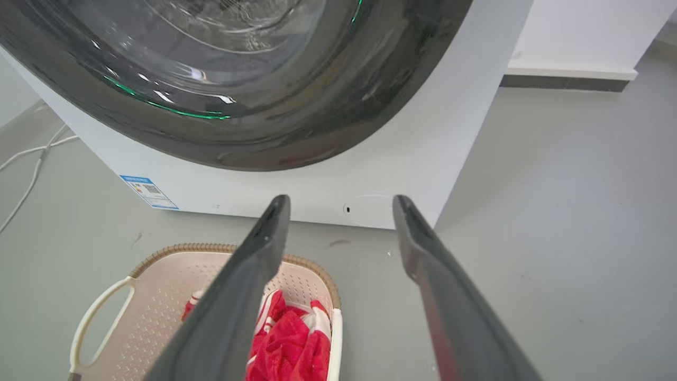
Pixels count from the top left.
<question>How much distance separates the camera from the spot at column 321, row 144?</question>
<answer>30.4 cm.</answer>
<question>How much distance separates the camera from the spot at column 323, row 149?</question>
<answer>30.8 cm.</answer>
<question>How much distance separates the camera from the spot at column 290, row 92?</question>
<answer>28.3 cm.</answer>
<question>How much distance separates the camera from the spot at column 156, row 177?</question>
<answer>49.2 cm.</answer>
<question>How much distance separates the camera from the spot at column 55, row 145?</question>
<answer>86.5 cm.</answer>
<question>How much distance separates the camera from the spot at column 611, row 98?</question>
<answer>78.0 cm.</answer>
